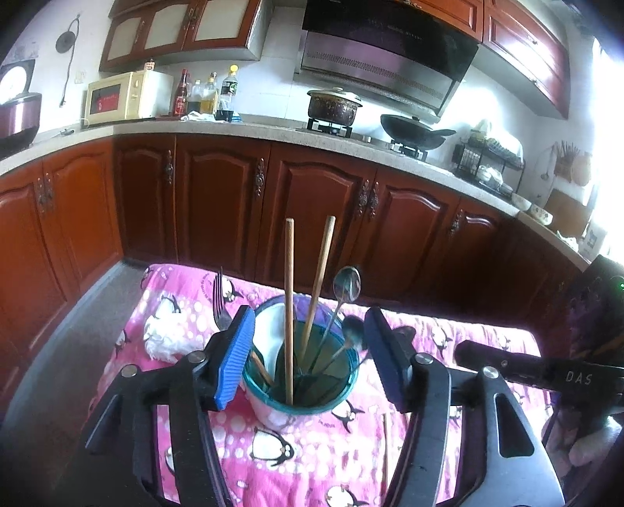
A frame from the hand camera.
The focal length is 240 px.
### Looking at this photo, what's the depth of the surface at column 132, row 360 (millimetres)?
I'd estimate 252 millimetres.

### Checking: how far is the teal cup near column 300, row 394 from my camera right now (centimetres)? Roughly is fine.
The depth is 22 centimetres.

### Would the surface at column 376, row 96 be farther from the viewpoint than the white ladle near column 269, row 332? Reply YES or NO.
YES

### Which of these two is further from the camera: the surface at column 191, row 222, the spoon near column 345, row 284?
The more distant is the surface at column 191, row 222.

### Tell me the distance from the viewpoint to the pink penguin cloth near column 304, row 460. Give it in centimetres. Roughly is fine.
Depth: 21 centimetres.

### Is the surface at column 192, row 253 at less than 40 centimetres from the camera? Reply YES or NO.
NO

